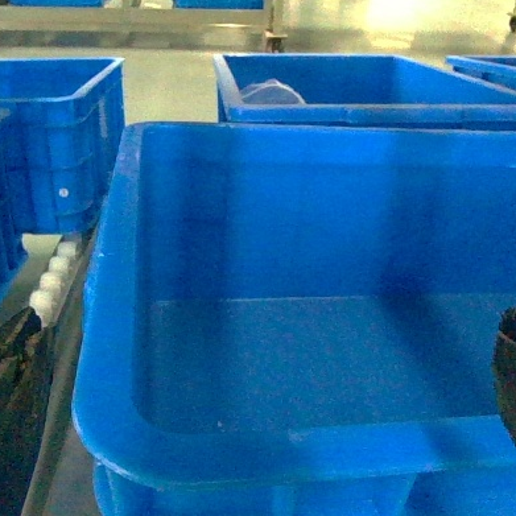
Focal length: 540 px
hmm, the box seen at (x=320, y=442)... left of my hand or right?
right
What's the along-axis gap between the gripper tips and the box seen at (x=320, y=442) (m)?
0.015 m
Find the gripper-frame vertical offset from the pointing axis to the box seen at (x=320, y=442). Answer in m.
0.054 m down
